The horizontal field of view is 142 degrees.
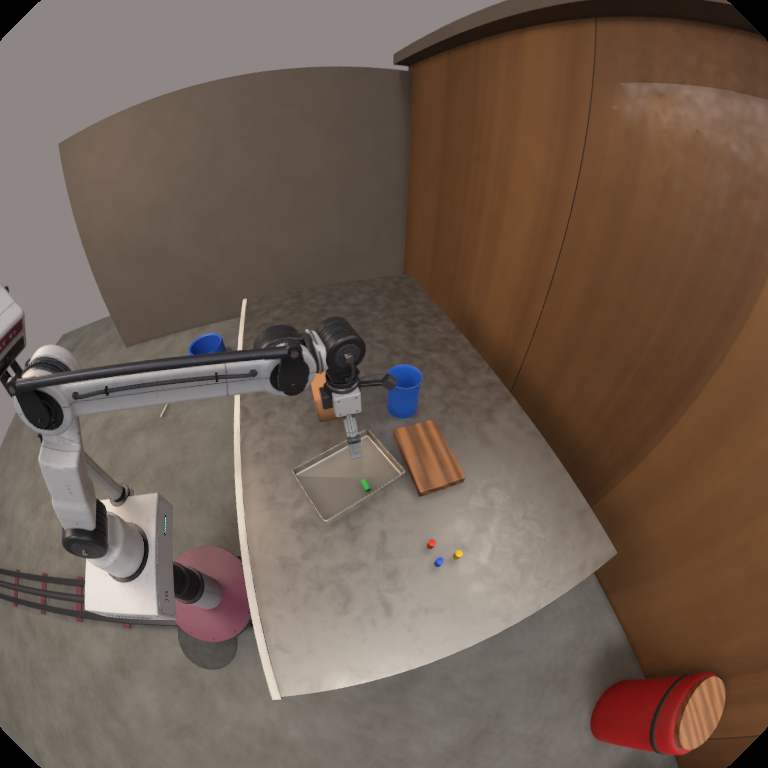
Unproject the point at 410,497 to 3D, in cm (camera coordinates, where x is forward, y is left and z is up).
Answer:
(86.2, -7.7, -33.1)

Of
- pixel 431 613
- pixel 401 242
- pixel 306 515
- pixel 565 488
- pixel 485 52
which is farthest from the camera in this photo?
pixel 401 242

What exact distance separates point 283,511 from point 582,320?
1.445 metres

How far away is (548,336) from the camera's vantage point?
147.6 centimetres

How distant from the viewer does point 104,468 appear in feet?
5.308

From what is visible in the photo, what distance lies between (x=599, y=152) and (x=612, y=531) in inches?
69.51

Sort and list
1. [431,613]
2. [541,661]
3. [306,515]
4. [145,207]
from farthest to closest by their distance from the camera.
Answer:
1. [145,207]
2. [541,661]
3. [306,515]
4. [431,613]

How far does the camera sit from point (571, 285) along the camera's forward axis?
1233 millimetres

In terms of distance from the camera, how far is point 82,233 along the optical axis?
1.682m

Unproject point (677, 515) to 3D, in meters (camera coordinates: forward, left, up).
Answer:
(0.787, -1.213, -0.543)

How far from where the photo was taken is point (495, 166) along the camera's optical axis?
4.727 feet

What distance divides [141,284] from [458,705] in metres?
3.985

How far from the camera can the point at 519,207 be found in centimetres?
139.5

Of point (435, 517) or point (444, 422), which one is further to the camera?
point (444, 422)

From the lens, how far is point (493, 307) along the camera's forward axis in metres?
1.899

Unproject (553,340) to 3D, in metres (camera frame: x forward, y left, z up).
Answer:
(1.445, -0.885, 0.227)

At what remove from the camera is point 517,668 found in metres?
0.954

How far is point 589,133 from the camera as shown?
0.797m

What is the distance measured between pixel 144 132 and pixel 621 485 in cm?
405.4

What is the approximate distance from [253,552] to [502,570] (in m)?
0.681

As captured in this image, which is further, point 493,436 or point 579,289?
point 579,289

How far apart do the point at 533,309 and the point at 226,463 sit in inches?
81.58

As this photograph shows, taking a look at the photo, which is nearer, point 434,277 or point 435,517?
point 435,517
